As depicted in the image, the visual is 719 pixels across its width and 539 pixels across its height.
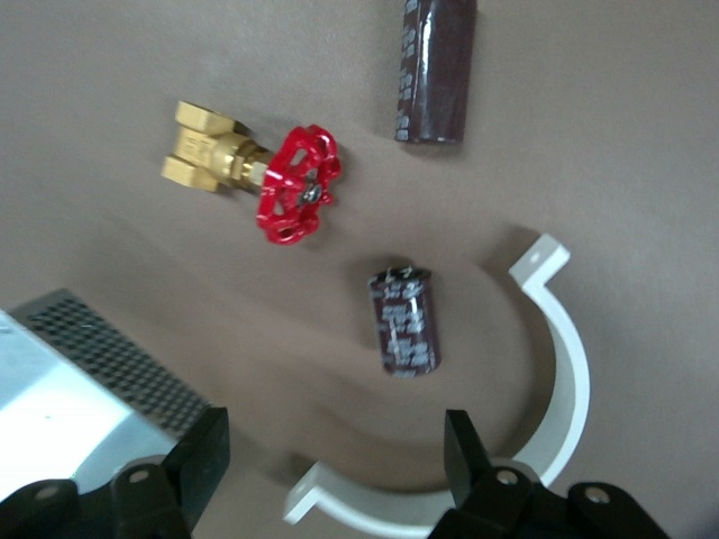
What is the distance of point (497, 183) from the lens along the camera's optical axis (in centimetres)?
20.7

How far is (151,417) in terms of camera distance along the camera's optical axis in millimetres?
210

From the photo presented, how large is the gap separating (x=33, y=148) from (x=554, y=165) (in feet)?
0.822

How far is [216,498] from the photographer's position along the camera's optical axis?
0.262 m

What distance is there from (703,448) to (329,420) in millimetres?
209

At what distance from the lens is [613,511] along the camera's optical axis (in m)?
0.094

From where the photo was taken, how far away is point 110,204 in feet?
0.709

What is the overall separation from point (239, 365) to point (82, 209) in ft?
0.369

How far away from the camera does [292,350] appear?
0.768 ft

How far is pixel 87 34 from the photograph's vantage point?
0.195 m

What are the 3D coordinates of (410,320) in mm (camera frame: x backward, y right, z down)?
(-203, 22, 22)

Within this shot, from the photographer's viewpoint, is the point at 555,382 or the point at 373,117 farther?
the point at 555,382

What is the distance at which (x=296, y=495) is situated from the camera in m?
0.240

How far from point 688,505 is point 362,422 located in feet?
0.643

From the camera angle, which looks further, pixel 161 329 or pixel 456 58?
pixel 161 329

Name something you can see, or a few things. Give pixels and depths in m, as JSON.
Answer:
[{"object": "small electrolytic capacitor", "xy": [403, 320], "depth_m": 0.204}]

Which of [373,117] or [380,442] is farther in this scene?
[380,442]

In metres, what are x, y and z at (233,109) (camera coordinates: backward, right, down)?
(-0.202, -0.061, -0.077)
